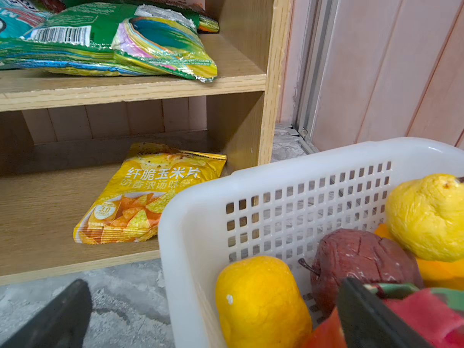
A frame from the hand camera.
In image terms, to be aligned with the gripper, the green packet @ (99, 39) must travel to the right.
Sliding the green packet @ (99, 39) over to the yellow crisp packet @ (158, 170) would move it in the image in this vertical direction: down.
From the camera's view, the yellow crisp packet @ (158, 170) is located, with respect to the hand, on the left.
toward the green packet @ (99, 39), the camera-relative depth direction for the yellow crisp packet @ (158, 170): closer
